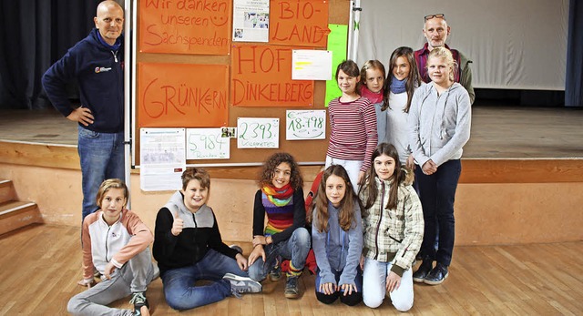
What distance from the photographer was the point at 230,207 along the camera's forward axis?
3766mm

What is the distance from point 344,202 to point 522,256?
142 cm

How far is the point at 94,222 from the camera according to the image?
2.83 metres

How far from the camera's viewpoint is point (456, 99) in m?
2.96

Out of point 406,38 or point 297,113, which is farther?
point 406,38

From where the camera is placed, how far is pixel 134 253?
2.71m

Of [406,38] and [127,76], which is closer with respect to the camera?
[127,76]

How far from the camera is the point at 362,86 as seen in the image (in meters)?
3.19

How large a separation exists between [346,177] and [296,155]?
1.78ft

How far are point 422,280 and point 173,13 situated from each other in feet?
6.11

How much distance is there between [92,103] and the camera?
3.09 m

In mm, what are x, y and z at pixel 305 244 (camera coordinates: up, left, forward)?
(-420, -68, 2965)

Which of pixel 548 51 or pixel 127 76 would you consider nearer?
pixel 127 76

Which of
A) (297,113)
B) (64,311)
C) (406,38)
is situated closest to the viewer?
(64,311)

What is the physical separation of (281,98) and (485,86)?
5629mm

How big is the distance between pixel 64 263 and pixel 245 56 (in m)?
1.48

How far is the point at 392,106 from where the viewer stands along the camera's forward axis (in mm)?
3182

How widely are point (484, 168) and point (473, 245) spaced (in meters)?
0.51

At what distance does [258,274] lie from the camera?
304 centimetres

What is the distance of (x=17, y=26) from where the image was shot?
6.32 m

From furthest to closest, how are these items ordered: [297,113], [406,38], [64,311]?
[406,38] > [297,113] > [64,311]

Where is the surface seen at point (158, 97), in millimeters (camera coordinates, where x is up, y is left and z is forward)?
(307, 682, 3125)

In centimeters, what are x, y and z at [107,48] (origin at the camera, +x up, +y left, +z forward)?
(54, 91, 304)
